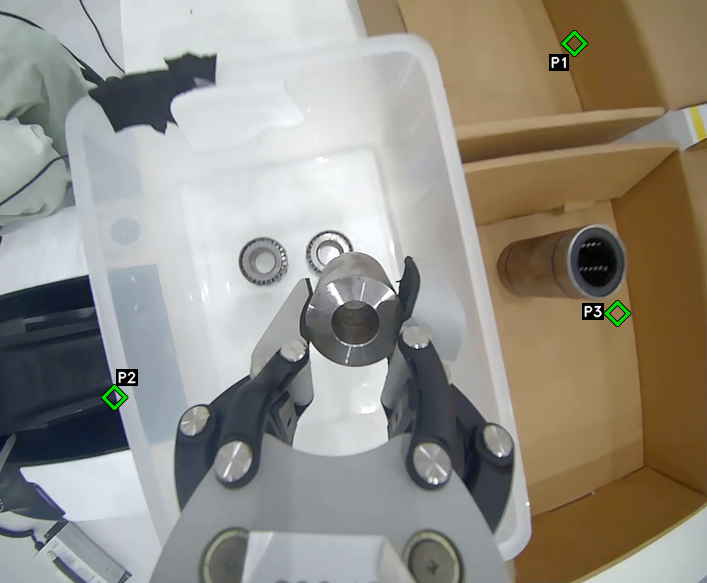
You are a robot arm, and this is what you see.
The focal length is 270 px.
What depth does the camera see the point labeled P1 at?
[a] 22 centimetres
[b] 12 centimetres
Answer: a
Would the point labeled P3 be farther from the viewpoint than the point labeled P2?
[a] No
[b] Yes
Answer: a
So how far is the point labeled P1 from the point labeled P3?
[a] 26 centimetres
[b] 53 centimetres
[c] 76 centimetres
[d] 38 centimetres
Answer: a
